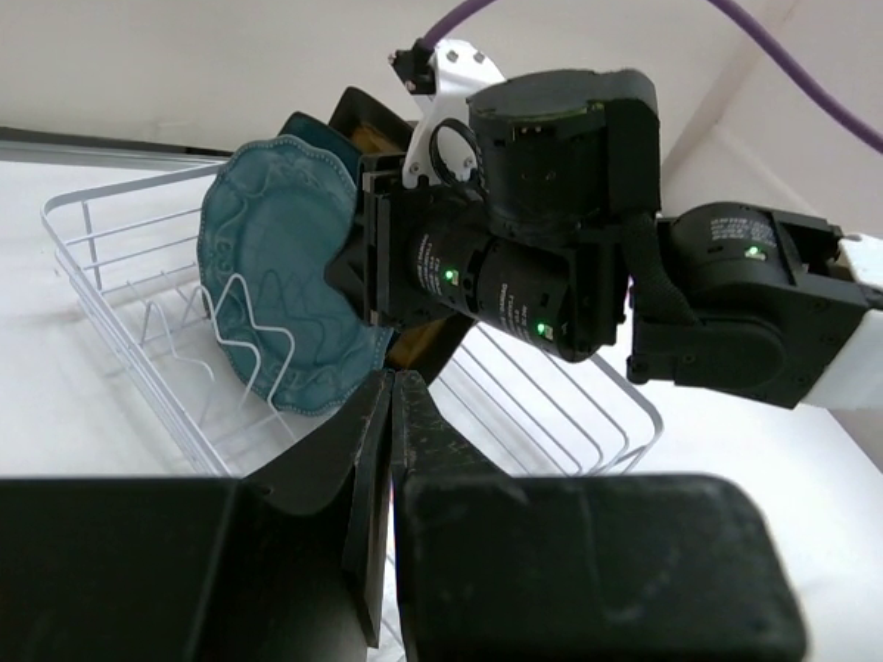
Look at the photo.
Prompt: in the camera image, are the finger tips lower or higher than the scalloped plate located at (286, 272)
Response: lower

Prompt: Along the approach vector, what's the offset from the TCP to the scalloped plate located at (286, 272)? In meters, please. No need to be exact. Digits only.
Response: 0.23

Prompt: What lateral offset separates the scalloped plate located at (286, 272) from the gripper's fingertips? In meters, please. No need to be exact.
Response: left: 0.09

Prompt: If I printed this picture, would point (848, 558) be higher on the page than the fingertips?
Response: no

